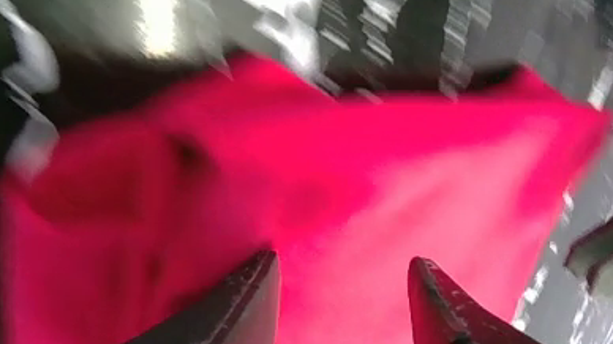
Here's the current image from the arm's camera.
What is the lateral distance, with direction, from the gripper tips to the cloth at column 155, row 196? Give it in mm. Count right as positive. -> -37
